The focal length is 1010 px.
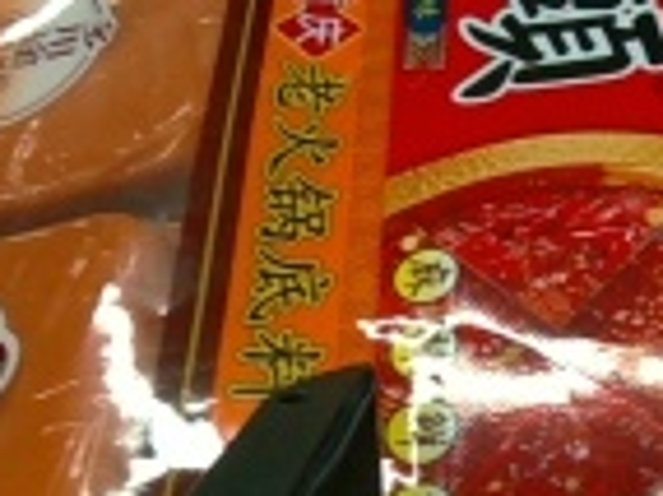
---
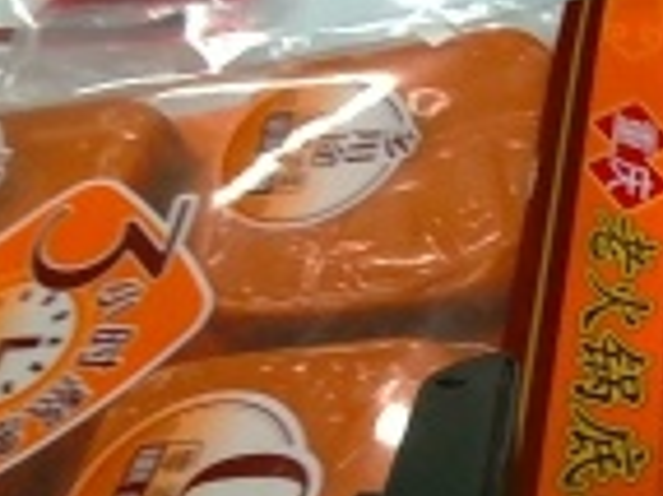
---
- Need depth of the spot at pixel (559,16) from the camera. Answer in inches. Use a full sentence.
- The spot at pixel (559,16) has a depth from the camera of 7.8 inches.
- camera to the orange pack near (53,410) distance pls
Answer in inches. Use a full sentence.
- The depth of the orange pack near (53,410) is 6.4 inches.
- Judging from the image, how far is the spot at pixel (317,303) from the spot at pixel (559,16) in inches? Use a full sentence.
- Going straight from the spot at pixel (317,303) to the spot at pixel (559,16) covers 3.3 inches.
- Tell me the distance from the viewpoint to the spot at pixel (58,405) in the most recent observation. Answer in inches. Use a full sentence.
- The camera is separated from the spot at pixel (58,405) in the most recent observation by 6.4 inches.
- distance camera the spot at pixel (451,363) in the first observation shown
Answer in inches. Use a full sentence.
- The z-distance from the camera to the spot at pixel (451,363) in the first observation shown is 5.0 inches.
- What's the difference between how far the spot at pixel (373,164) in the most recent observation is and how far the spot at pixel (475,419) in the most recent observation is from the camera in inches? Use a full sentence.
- Relative to the spot at pixel (475,419) in the most recent observation, the spot at pixel (373,164) in the most recent observation is further back by 3.4 inches.
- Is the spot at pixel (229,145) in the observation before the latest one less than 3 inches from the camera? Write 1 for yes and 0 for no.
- 0
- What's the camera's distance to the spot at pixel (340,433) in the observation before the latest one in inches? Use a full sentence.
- From where the picture was taken, the spot at pixel (340,433) in the observation before the latest one is about 3.4 inches away.
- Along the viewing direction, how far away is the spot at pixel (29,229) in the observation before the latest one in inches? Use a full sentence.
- The camera depth at the spot at pixel (29,229) in the observation before the latest one is 6.5 inches.
